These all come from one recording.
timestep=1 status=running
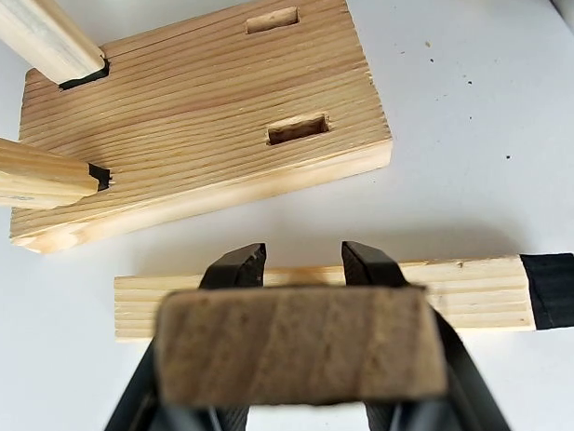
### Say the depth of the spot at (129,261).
17.4 cm.

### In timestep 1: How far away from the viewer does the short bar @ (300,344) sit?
4.7 cm.

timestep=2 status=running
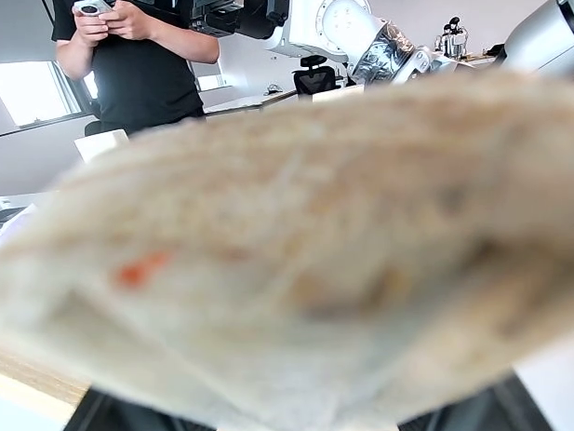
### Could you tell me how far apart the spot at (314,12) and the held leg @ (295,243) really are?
35.3 cm.

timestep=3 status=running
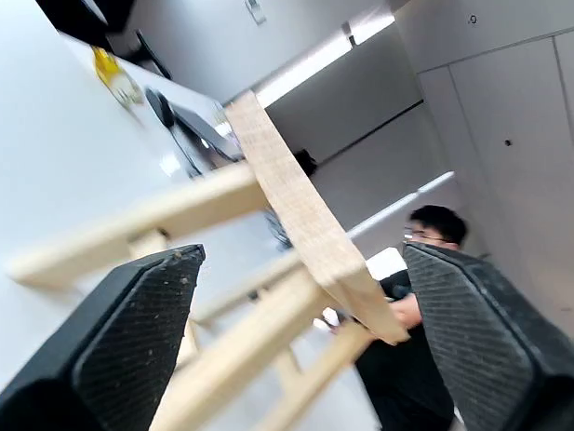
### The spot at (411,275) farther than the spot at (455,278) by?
2.7 cm.

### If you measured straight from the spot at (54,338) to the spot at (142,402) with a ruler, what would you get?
2.6 cm.

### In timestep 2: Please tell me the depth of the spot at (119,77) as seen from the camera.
98.9 cm.

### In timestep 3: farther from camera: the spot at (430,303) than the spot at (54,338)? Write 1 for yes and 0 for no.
1

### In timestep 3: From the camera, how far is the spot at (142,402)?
6.5 cm.

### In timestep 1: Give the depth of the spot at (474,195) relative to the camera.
15.5 cm.

